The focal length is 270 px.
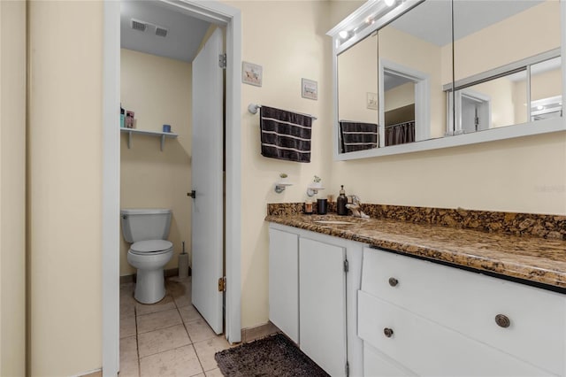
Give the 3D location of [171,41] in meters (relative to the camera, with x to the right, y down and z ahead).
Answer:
(-1.17, -1.54, 2.78)

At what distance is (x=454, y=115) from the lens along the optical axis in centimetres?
132

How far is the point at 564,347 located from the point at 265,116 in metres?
1.61

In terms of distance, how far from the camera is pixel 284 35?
6.36 ft

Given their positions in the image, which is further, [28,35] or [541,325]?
[28,35]

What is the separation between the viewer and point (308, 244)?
1.38 meters

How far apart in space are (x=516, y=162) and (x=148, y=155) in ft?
10.3

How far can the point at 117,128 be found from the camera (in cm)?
142

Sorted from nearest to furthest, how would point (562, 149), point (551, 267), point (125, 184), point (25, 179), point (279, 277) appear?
point (551, 267) < point (562, 149) < point (25, 179) < point (279, 277) < point (125, 184)

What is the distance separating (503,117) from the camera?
115 cm

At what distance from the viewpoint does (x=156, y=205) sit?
119 inches

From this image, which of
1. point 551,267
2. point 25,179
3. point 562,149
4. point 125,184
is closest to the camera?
point 551,267

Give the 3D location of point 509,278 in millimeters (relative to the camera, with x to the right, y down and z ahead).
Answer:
(591, 234, 693)

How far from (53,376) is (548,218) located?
232 centimetres

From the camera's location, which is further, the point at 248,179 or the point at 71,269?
the point at 248,179

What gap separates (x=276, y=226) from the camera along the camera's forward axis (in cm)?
173

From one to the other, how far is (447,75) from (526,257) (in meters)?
1.01

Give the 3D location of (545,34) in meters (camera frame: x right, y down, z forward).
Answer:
(1.04, -0.61, 1.06)

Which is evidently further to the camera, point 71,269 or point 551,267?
point 71,269

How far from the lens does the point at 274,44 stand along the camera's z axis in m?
1.90

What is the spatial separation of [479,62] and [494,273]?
3.38ft

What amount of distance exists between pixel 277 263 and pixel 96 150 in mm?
1188

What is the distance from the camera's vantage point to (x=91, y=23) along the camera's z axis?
54.4 inches
